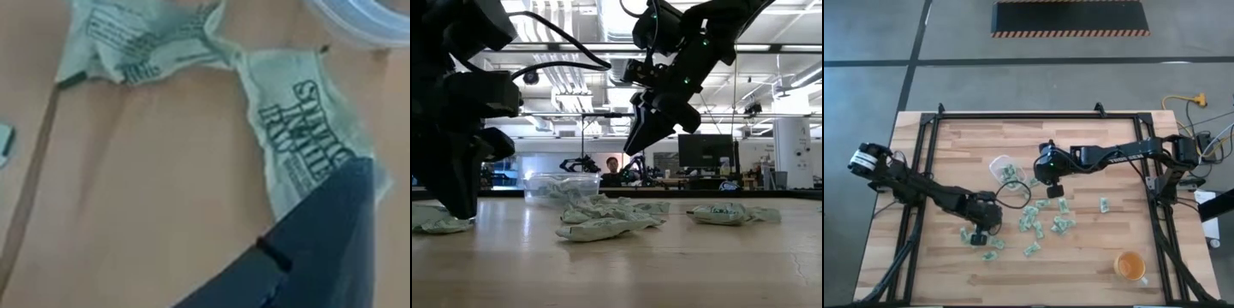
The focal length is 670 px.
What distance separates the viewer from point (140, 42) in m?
0.179

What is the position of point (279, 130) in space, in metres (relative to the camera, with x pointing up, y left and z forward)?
(0.006, -0.020, 0.183)

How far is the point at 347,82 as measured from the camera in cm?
19.1

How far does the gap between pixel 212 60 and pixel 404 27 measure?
5.1cm

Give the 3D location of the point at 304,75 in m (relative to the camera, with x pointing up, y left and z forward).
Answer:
(0.021, -0.027, 0.182)

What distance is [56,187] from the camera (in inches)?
7.15

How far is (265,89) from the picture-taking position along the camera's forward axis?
0.599 ft

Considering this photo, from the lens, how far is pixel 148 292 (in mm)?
180

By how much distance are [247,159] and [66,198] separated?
4.5 centimetres

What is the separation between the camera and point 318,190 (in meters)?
0.091

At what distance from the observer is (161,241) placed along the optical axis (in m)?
0.182

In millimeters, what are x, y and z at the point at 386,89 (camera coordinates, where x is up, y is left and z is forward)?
(19, -53, 192)

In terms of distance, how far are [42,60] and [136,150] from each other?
0.033m

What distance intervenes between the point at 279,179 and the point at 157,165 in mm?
32

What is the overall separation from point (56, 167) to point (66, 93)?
1.9 cm

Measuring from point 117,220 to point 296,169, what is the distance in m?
0.047

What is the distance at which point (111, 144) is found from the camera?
7.23 inches

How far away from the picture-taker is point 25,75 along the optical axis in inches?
7.26
